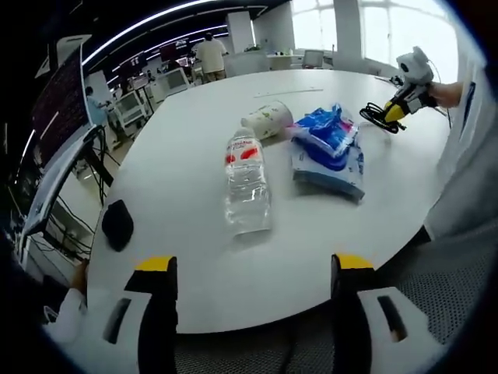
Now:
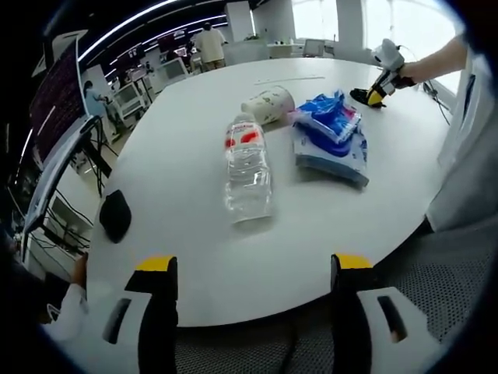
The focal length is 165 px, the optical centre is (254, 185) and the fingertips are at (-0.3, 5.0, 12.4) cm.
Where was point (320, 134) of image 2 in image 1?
[317, 149]
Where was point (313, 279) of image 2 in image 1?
[312, 287]
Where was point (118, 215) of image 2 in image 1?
[121, 225]
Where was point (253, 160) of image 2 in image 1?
[252, 175]
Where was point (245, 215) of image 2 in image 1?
[244, 228]
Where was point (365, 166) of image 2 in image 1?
[361, 179]
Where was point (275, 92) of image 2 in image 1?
[274, 107]
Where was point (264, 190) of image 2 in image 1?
[263, 204]
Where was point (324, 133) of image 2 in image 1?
[321, 148]
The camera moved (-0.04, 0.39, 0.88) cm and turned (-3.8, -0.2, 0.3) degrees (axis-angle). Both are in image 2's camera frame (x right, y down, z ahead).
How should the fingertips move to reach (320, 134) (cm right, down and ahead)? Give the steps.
Same point in image 1: (317, 149)
Lens distortion: small
Without the rotation = (317, 149) rotated by (3.8, 0.2, -0.3) degrees = (319, 137)
Disparity in y = 137 - 134 = 3 px, too small to triangulate
Estimated depth ≈ 23.0 cm
Right of the camera ≈ 10.0 cm
Down from the camera ≈ -7.8 cm
Offset = (right, down, depth) - fingertips = (10.0, -7.8, 23.0) - (-0.3, 5.0, 12.4) = (10.3, -12.8, 10.6) cm
Would closing now pinch that exact spot? no
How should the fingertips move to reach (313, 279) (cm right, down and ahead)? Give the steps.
Same point in image 1: (312, 287)
Lens distortion: too large to triangulate
Estimated depth ≈ 13.2 cm
Right of the camera ≈ 5.7 cm
Down from the camera ≈ 9.0 cm
Offset = (right, down, depth) - fingertips = (5.7, 9.0, 13.2) - (-0.3, 5.0, 12.4) = (6.0, 4.0, 0.8) cm
Would closing now pinch that exact spot? no
